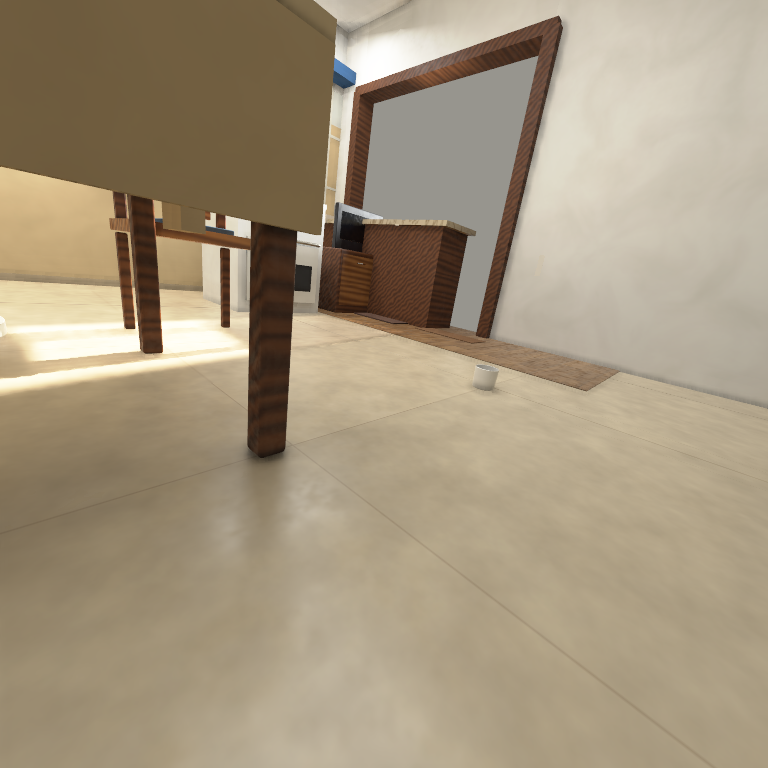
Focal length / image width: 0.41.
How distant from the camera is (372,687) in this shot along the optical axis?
1.172 ft

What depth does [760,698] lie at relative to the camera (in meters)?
0.402

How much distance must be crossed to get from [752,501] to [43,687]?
135.5cm

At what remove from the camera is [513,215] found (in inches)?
101.94

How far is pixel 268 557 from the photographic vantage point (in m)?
0.493

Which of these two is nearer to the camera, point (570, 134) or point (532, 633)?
point (532, 633)

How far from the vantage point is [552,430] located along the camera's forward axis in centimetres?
111.9

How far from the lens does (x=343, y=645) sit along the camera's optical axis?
1.288ft

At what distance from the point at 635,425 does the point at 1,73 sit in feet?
5.543

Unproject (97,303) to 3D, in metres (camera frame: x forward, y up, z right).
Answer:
(2.043, 0.484, -1.724)

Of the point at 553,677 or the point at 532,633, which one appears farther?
the point at 532,633

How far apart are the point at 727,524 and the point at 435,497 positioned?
65.1 centimetres

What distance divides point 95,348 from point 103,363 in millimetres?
202

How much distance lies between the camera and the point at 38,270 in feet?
8.058

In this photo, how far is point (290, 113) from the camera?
20.10 inches

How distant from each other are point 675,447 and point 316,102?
1.391m

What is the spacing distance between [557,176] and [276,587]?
295.8 cm

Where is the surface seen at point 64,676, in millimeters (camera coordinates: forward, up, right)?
(330, -284, -310)

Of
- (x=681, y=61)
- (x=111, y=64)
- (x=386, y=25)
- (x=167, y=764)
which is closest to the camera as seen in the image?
(x=167, y=764)

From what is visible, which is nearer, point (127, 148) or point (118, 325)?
point (127, 148)

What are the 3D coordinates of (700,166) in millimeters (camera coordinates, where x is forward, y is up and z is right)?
(1921, 1231, 1791)

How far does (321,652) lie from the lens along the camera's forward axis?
382 mm

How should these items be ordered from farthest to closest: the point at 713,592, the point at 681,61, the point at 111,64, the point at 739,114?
the point at 681,61
the point at 739,114
the point at 713,592
the point at 111,64
